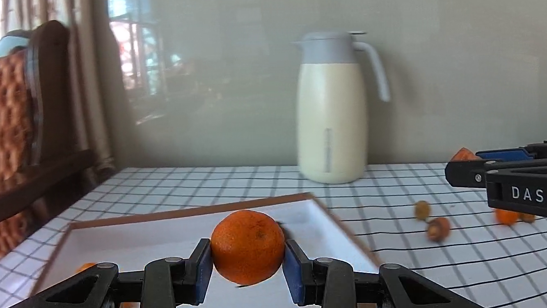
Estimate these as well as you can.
Question: If the screen darkens row by row starting at the top, which of the cream thermos jug at 331,103 or the small orange fruit at 247,244 goes dark first?
Answer: The cream thermos jug.

Question: When rendering a z-buffer whose values increase with distance from the camera, which has the larger value, the small orange fruit at 247,244 or the cream thermos jug at 331,103?
Answer: The cream thermos jug.

Question: If this photo were rotated a full 360 degrees, would the small orange fruit at 247,244 end up to the right or left of the cream thermos jug at 331,103?
Answer: Left.

Question: Which one, the cream thermos jug at 331,103 or the small orange fruit at 247,244, is not the rightmost of the two?
Answer: The small orange fruit.

Question: If a fog effect that thickens with distance were added to this image, which of the cream thermos jug at 331,103 or the small orange fruit at 247,244 would stay more clearly visible?
Answer: The small orange fruit.

